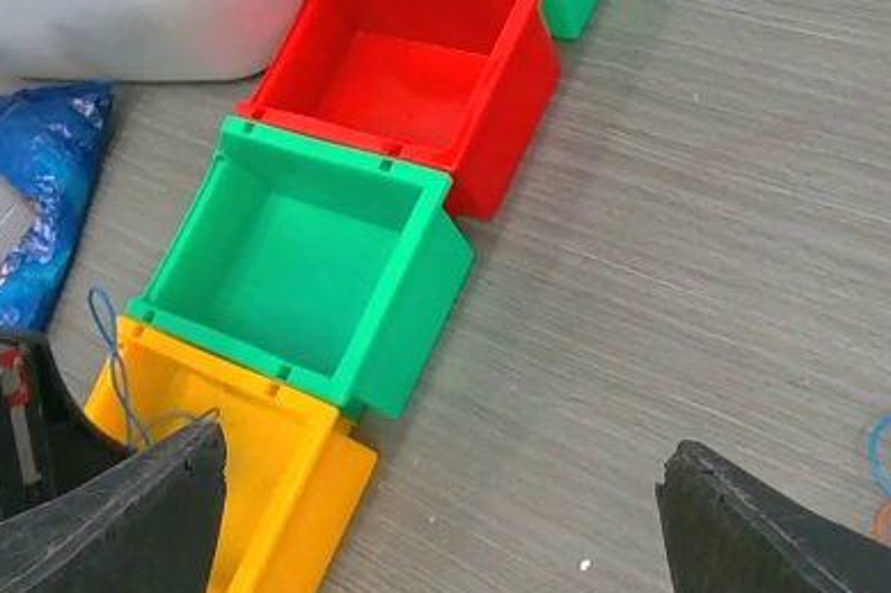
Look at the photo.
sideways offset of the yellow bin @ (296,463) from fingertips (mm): left by 67
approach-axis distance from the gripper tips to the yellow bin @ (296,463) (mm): 133
